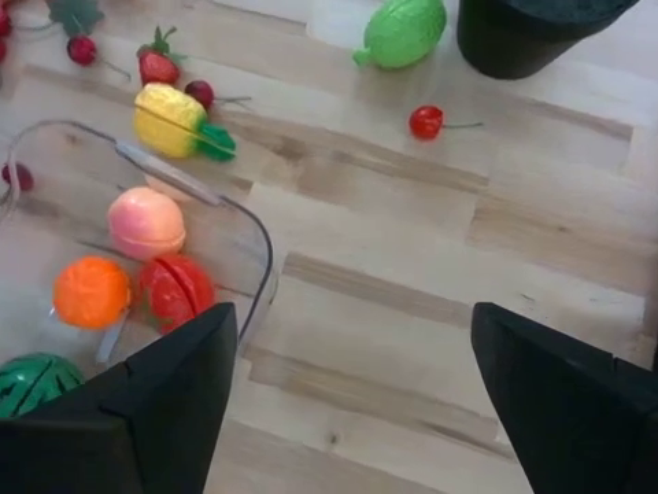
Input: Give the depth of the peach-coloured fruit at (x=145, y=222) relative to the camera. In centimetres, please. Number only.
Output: 30.5
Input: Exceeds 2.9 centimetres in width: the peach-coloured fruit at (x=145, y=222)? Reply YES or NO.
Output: YES
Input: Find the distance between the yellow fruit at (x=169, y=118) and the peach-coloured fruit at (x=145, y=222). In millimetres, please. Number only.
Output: 80
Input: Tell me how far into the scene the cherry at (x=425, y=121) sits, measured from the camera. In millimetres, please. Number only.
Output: 339
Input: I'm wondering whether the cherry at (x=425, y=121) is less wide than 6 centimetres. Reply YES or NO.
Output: YES
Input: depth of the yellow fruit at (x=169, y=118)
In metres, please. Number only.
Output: 0.323
